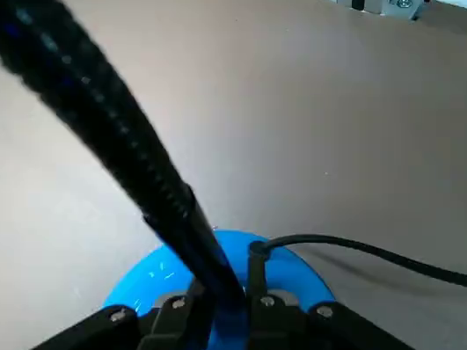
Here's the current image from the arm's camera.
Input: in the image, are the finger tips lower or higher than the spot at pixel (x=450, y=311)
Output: higher
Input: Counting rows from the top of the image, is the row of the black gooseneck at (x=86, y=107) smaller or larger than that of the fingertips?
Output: smaller
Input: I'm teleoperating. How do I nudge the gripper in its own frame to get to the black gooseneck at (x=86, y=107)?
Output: left: 0.014 metres, up: 0.073 metres, back: 0.102 metres
